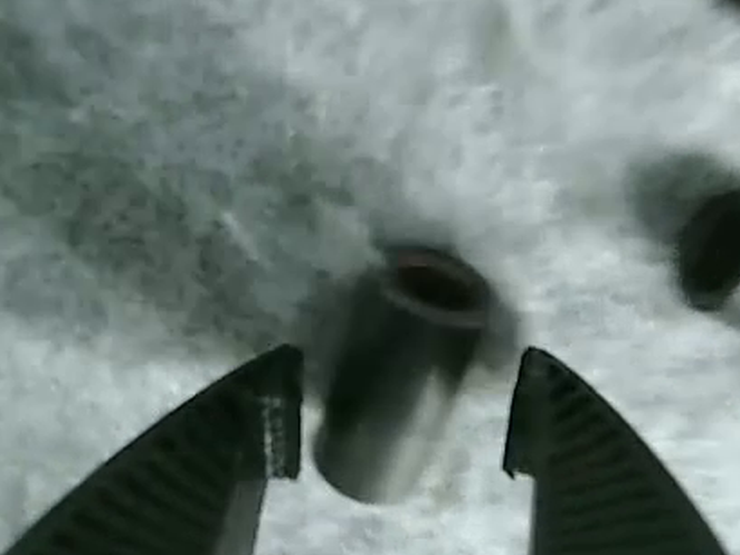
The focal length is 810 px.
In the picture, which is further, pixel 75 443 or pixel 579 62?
pixel 75 443

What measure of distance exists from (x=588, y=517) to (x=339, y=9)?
7.4 cm

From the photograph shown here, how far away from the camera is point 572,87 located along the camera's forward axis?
0.120m

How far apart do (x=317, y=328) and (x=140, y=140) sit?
4.3cm

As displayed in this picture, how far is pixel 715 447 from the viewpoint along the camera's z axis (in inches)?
6.05

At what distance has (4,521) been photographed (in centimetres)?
16.1

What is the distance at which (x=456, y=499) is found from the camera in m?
0.160

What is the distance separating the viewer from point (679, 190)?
0.421 feet

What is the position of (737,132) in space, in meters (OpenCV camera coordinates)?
(0.056, -0.022, 0.124)

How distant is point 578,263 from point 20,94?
9.1 centimetres

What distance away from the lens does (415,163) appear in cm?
12.6

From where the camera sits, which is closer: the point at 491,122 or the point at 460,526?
the point at 491,122

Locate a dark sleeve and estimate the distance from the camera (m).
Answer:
(395,380), 0.116 m

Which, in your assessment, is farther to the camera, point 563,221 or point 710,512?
point 710,512

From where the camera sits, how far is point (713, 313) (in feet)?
0.410

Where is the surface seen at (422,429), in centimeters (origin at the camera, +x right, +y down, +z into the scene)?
(0.8, 2.2, 12.0)

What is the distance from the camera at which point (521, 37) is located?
0.382 ft

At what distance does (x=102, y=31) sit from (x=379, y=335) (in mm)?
59
